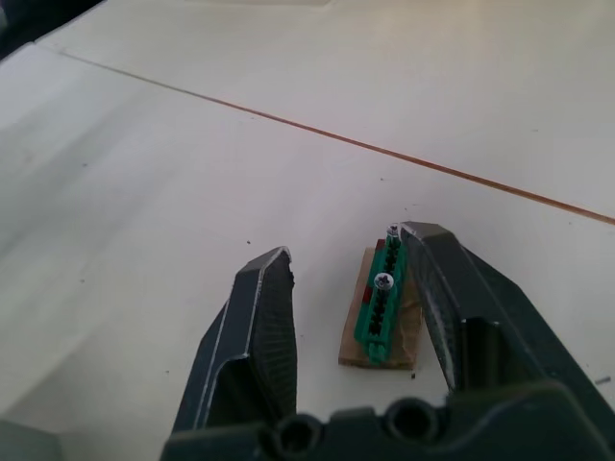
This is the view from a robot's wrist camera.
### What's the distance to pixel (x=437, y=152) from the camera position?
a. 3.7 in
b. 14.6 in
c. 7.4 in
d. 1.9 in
c. 7.4 in

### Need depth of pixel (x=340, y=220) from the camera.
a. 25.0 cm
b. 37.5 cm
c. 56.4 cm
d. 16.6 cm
d. 16.6 cm

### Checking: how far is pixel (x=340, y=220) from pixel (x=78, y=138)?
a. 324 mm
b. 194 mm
b. 194 mm

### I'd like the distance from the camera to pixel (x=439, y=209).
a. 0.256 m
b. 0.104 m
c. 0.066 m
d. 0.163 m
d. 0.163 m

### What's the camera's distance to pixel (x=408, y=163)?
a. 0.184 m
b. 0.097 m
a. 0.184 m

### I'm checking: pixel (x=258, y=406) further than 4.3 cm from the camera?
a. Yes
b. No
a. Yes

